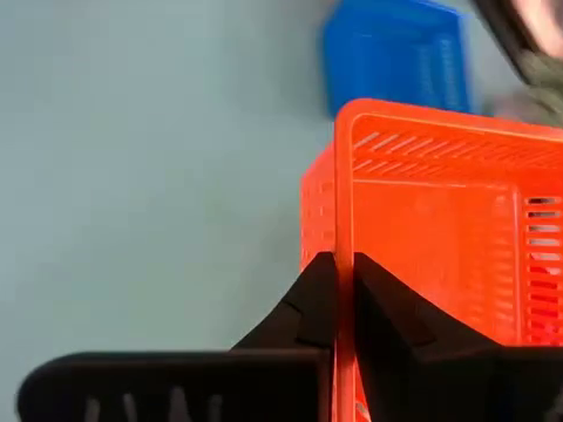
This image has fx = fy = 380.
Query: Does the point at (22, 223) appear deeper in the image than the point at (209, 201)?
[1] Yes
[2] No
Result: [2]
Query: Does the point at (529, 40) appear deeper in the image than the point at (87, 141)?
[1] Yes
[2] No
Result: [1]
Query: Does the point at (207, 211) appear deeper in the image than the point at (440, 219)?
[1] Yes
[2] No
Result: [1]
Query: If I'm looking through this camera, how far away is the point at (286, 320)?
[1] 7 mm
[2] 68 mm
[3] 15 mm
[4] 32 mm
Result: [2]
